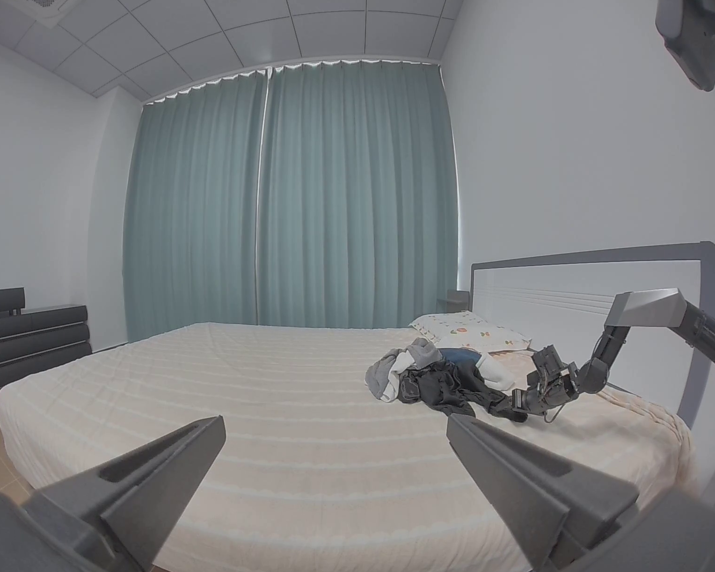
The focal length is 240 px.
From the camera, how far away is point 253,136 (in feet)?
6.316

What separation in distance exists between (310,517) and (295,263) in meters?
1.855

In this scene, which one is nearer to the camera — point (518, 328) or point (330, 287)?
point (518, 328)

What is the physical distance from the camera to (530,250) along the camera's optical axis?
1.067 m

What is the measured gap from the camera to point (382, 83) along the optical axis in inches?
76.22

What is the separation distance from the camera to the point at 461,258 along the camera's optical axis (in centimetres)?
193.5

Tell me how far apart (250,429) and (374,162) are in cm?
207.3

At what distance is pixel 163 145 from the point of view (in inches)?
74.64

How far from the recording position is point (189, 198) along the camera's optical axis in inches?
75.99

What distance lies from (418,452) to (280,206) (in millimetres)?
1998

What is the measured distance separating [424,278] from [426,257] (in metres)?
0.176

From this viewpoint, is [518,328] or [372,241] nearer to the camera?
[518,328]

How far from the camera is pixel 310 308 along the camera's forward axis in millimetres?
1992

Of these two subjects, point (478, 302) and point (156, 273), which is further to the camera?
point (156, 273)

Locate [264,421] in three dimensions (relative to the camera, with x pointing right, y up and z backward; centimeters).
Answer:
(-21.7, -32.1, -49.9)

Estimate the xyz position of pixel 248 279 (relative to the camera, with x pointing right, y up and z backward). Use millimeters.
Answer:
(-935, 64, -1963)

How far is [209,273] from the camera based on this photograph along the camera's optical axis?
196.0 cm

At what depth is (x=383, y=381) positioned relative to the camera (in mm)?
675

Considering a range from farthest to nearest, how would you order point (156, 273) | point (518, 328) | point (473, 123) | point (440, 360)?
point (156, 273), point (473, 123), point (518, 328), point (440, 360)

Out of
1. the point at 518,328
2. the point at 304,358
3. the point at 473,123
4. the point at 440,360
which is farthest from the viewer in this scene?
the point at 473,123

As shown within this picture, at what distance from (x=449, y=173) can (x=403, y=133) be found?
529 millimetres

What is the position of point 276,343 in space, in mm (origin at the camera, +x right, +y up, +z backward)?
(-415, -297, -1181)

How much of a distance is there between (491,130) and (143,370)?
2217mm
